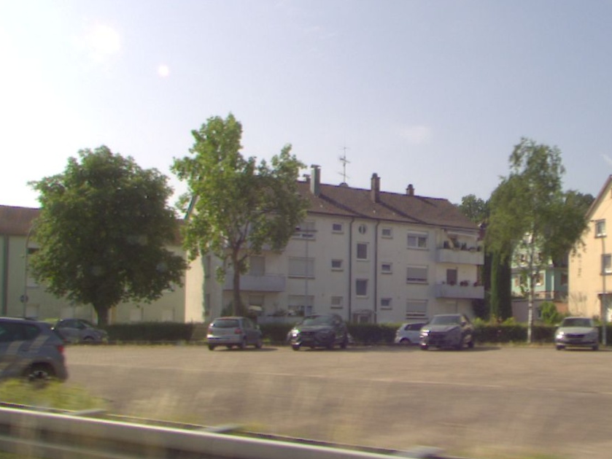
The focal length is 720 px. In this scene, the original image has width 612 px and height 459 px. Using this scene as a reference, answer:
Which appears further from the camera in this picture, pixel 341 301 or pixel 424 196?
pixel 424 196

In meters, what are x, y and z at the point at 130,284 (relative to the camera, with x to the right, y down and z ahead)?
(-12.90, 4.06, 55.63)

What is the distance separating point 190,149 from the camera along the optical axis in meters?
41.4

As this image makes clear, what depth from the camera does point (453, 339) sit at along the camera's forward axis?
1176 inches

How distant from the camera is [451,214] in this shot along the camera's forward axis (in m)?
61.3

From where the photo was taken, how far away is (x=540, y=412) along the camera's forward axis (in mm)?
11481

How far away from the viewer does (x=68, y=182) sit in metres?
51.9

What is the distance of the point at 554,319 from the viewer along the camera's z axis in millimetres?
48746

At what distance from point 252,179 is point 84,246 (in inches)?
657

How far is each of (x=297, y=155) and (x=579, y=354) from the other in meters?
19.3

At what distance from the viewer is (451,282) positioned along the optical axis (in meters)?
56.6

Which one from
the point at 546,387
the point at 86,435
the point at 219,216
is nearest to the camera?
the point at 86,435

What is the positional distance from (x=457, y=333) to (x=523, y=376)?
12.2 meters

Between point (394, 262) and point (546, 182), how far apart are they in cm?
2088

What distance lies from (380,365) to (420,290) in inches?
1390

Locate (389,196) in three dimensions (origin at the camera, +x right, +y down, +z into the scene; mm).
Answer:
(7202, -2712, 61362)

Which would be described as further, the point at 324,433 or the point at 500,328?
the point at 500,328

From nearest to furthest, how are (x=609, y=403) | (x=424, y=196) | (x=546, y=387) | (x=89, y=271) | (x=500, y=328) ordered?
(x=609, y=403) → (x=546, y=387) → (x=500, y=328) → (x=89, y=271) → (x=424, y=196)

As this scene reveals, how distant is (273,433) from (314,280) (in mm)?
42791

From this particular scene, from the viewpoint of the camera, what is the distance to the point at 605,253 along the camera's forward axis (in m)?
51.5

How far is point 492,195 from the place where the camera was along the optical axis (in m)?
35.7

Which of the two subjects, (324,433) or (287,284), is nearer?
(324,433)

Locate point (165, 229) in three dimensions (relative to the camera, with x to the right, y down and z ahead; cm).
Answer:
(-1011, 7, 5474)
